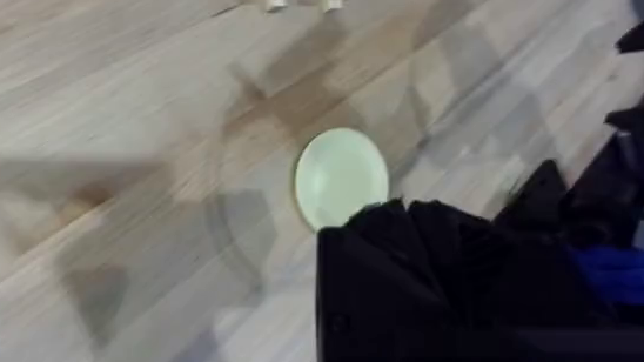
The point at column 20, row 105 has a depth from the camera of 12.4 in.
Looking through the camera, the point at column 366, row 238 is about 6.5 in away.
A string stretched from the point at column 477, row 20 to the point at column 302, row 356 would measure 19.0 in.
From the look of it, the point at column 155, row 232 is 14.0 in from the camera.
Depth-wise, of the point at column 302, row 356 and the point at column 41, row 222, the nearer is the point at column 41, row 222.
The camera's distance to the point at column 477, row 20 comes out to 23.1 in.
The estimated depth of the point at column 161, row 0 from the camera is 14.7 in.
